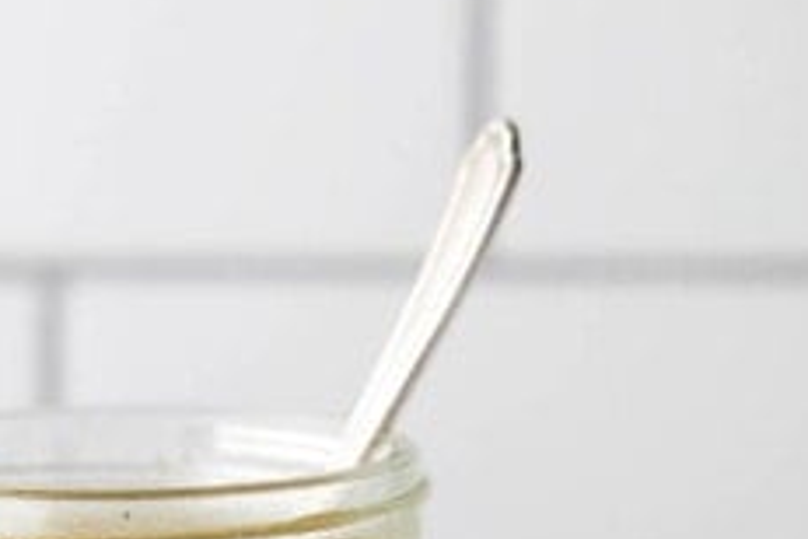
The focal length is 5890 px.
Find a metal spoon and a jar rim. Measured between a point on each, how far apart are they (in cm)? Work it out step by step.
Metal spoon: pixel (438, 281), depth ≈ 65.9 cm
Jar rim: pixel (103, 477), depth ≈ 69.6 cm
Gap in the image plane ≈ 4.3 cm
Depth gap = 69.6 − 65.9 = 3.7 cm
Distance = √(gap in the image plane² + depth gap²) = √(4.3² + 3.7²) = 5.7 cm
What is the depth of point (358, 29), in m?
0.92
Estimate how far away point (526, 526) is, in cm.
93.7
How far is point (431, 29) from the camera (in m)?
0.92
